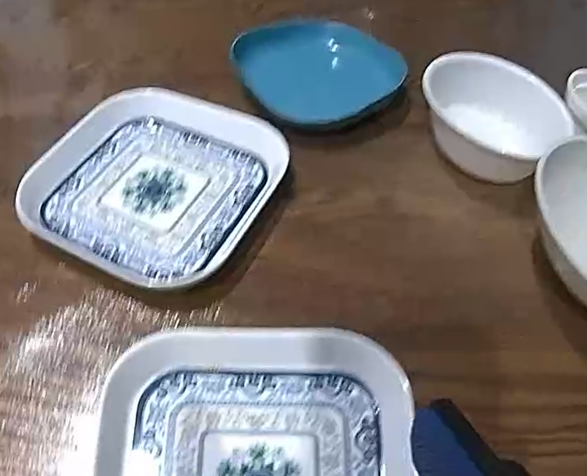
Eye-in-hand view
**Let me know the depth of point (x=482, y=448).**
About 9.4 cm.

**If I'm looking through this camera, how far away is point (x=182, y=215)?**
About 32.6 cm.

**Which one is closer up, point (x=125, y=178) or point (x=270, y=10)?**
Point (x=125, y=178).

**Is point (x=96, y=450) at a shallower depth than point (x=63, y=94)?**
Yes.

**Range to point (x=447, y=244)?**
About 33.4 cm.

